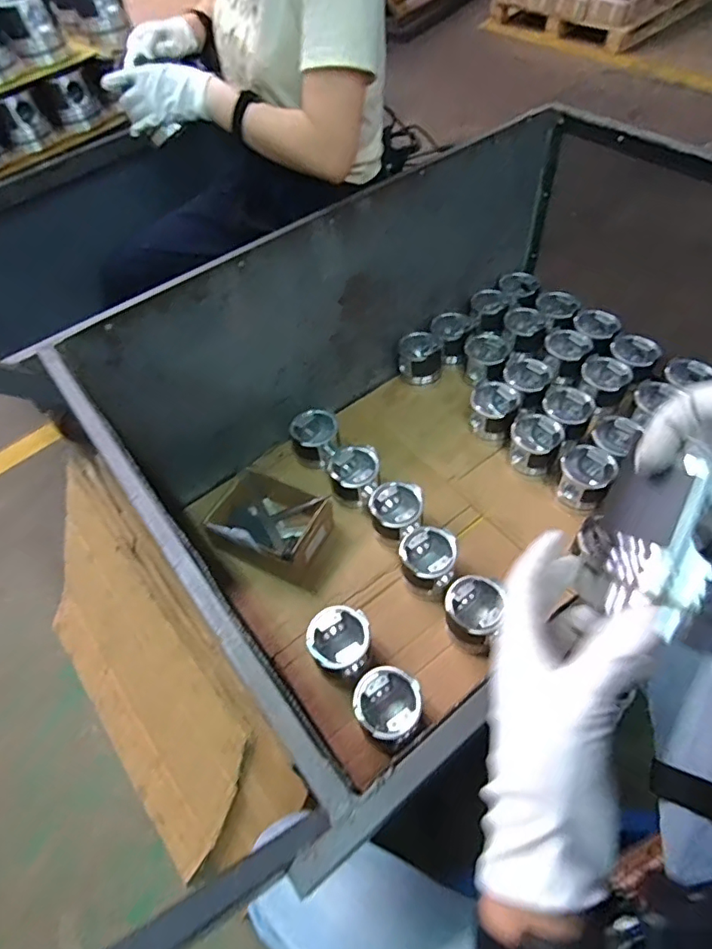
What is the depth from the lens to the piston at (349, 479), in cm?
106.6
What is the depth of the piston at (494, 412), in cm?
112.7
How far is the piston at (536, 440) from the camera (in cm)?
106.7
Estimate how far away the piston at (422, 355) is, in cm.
122.1
